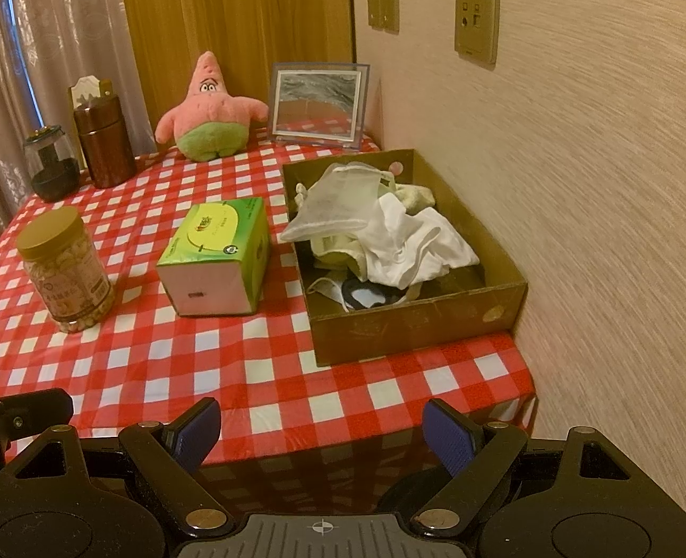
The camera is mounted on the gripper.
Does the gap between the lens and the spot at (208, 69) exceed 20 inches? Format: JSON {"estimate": true}
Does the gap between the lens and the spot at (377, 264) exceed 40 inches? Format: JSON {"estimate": false}
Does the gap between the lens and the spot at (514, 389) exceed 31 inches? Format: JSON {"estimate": false}
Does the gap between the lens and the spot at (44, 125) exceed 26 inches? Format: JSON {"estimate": true}
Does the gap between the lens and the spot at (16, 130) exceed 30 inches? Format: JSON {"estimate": true}
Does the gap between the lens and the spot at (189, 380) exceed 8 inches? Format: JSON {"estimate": true}
